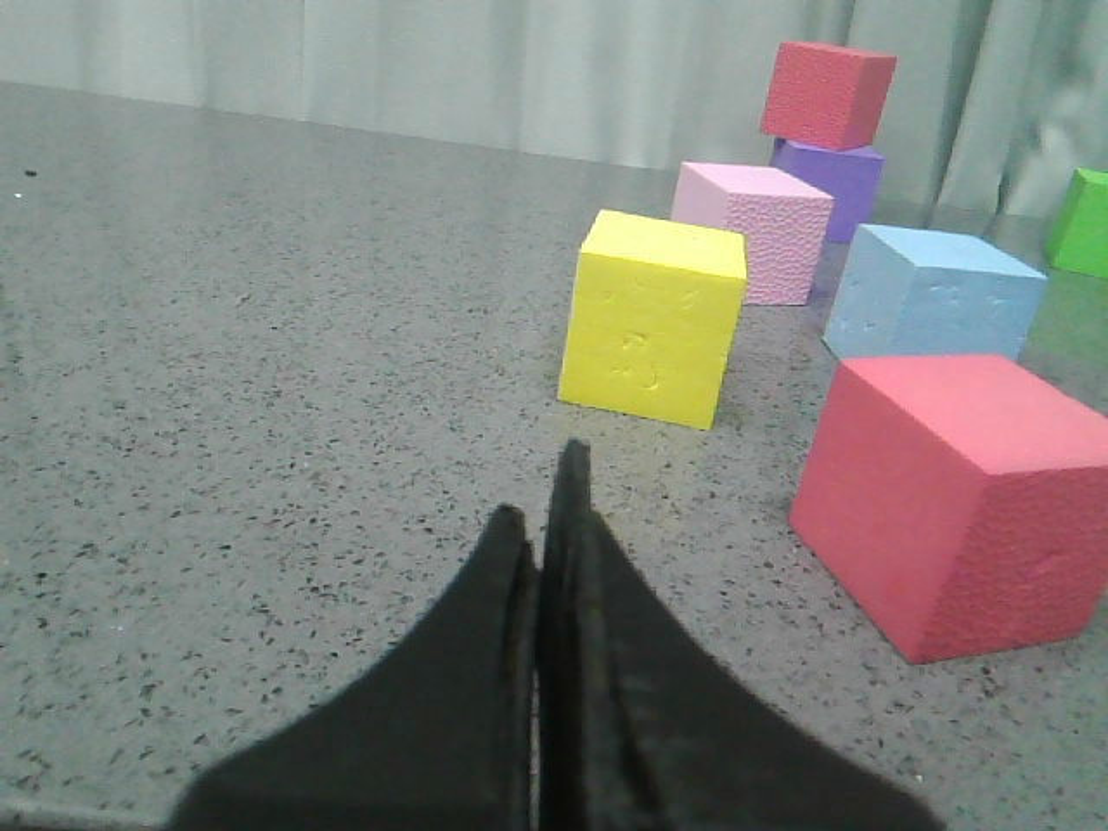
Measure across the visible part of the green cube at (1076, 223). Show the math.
Physical size ~ 7.2 cm
Edges: (1076, 168), (1076, 270)
Size in pixels = 270 - 168 = 102 px
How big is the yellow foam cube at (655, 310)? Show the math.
Physical size ~ 7.8 cm
Edges: (638, 414), (671, 223)
Size in pixels = sqrt((671 - 638)**2 + (414 - 223)**2) = 194 px
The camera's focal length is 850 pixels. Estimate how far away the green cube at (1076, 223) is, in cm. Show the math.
Distance from the camera = focal length * physical size / size in pixels = 850 * 7.2 / 102 = 60.0 cm
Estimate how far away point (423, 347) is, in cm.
35.6
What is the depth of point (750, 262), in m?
0.442
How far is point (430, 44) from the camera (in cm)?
69.1
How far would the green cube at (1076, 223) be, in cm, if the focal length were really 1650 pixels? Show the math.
Distance from the camera = focal length * physical size / size in pixels = 1650 * 7.2 / 102 = 116.5 cm
